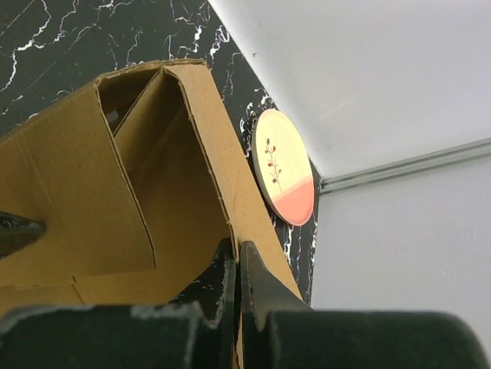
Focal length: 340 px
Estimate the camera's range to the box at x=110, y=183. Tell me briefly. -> Maybe 11.5 centimetres.
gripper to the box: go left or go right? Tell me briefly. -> Left, no doubt.
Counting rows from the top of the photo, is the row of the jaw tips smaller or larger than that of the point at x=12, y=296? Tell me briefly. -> The row number is smaller for the jaw tips.
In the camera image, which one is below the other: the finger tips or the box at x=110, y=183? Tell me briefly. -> In the camera image, the finger tips are below the box at x=110, y=183.
